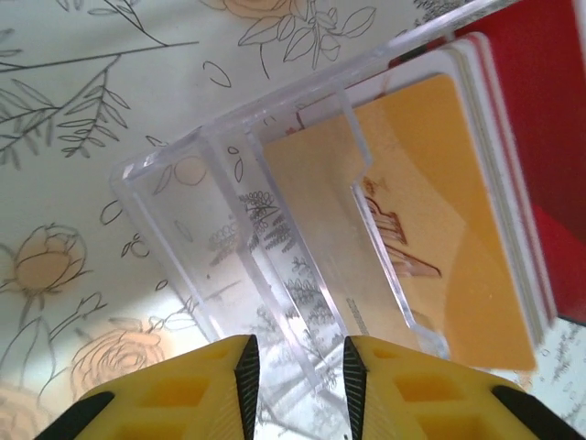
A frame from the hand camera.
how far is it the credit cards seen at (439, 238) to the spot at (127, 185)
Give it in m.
Around 0.091 meters.
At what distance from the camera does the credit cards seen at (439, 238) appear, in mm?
Around 94 millimeters.
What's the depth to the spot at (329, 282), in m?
Around 0.121 meters.
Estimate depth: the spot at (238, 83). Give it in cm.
Around 12.2 centimeters.
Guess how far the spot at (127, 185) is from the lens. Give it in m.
Around 0.108 meters.
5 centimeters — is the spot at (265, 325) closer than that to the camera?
No.
